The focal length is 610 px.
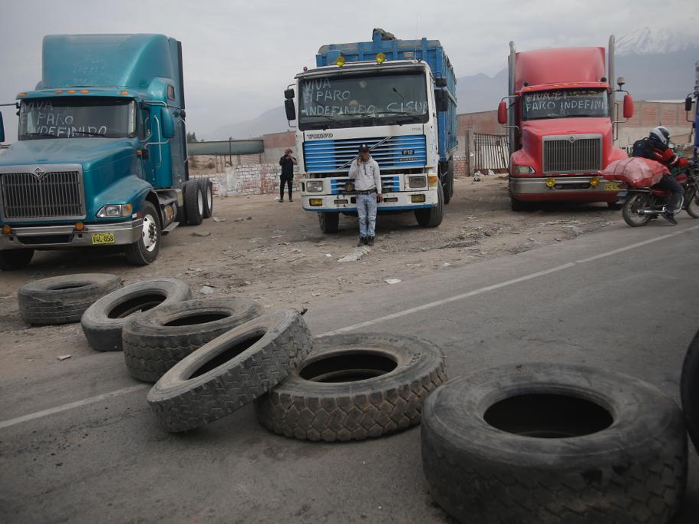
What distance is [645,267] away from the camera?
310 inches

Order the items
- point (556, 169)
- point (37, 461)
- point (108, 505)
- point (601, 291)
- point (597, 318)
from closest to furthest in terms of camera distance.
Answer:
point (108, 505) < point (37, 461) < point (597, 318) < point (601, 291) < point (556, 169)

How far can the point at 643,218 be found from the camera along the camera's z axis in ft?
37.9

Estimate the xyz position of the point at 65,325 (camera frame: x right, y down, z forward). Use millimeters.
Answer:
(-3334, 748, 7142)

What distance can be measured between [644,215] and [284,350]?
9.96 metres

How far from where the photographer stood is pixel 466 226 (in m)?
13.3

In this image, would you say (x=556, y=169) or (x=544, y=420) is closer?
(x=544, y=420)

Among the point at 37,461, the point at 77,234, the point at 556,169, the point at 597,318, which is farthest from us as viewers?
the point at 556,169

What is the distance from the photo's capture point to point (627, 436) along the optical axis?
2.47 meters

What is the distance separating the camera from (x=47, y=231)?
9.87 meters

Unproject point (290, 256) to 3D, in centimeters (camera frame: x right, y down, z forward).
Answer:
(-105, -10, 1076)

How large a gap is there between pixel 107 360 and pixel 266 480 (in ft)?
9.44

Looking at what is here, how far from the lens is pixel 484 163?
112 feet

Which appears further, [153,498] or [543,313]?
[543,313]

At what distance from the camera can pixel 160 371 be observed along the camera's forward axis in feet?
15.2

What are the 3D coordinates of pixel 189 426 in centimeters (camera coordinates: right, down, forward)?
(-94, 97, 358)

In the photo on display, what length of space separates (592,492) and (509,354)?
2532 millimetres

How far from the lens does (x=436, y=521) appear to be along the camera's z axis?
2.75 meters

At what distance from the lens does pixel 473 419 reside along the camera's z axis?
2.80 m

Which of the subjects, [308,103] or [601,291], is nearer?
[601,291]

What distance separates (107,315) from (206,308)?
1406mm

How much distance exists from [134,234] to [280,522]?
8.26 m

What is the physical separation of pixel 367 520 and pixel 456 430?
0.60m
